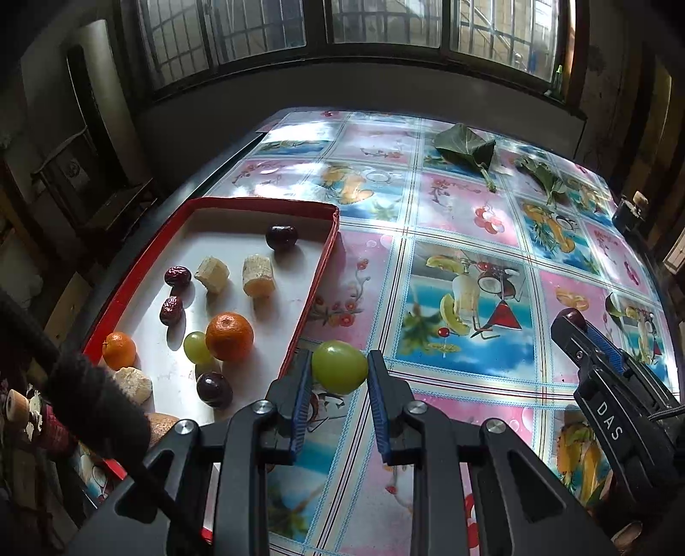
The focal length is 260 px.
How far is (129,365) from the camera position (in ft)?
0.571

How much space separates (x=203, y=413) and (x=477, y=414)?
200 mm

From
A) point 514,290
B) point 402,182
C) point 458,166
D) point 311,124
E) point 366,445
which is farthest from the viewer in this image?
point 311,124

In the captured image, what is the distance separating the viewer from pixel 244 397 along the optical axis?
0.171 meters

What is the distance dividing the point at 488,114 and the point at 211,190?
1.232 m

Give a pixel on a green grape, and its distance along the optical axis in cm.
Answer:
(196,347), 17.4 cm

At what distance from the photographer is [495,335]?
190mm

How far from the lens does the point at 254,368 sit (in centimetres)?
18.4

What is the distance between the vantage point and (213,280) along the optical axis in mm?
213

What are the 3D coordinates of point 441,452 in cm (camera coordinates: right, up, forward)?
(2.7, -4.3, 5.6)

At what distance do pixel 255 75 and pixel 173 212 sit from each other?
120.5 centimetres

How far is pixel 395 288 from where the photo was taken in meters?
0.224

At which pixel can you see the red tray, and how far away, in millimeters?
[315, 279], 195 millimeters

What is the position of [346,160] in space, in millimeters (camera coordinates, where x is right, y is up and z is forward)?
(9, 195, 366)

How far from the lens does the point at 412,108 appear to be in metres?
0.984

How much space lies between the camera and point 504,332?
190 millimetres

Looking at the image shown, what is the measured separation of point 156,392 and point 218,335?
88 millimetres

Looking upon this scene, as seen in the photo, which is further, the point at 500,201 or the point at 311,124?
the point at 311,124
